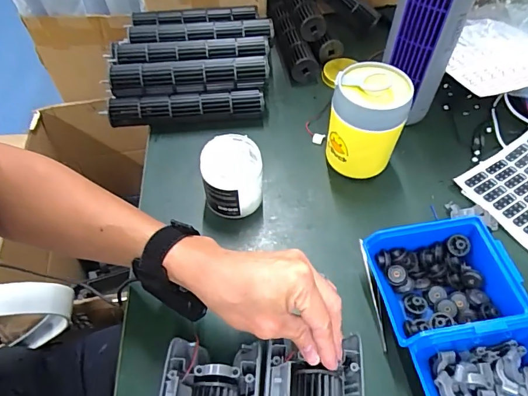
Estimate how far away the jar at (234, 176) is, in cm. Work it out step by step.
Edge pixels: (230, 133), (230, 218)
Real size ≈ 10.6 cm
Size in pixels = 218 - 133 = 85 px
Focal length ≈ 410 px
Depth = focal length · real size / size in pixels = 410 · 10.6 / 85 = 51.1 cm
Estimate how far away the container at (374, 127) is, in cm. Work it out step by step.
Edge pixels: (368, 61), (368, 178)
Real size ≈ 15.1 cm
Size in pixels = 178 - 61 = 117 px
Depth = focal length · real size / size in pixels = 410 · 15.1 / 117 = 52.9 cm
